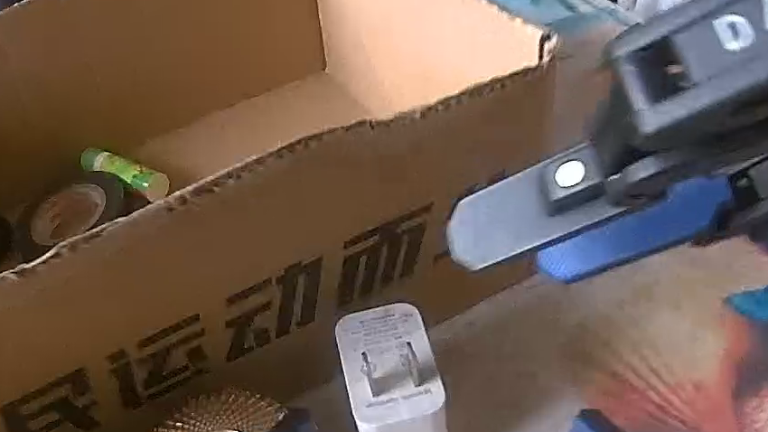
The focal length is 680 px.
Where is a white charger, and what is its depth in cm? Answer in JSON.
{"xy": [394, 399], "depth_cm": 20.1}
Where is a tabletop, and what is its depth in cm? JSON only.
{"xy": [753, 372], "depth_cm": 25.6}
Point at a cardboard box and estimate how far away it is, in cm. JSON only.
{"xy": [220, 282], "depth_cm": 19.4}
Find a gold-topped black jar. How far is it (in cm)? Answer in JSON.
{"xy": [192, 427], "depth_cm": 19.8}
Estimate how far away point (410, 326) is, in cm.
21.9
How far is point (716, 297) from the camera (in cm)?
28.4
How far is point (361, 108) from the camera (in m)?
0.386
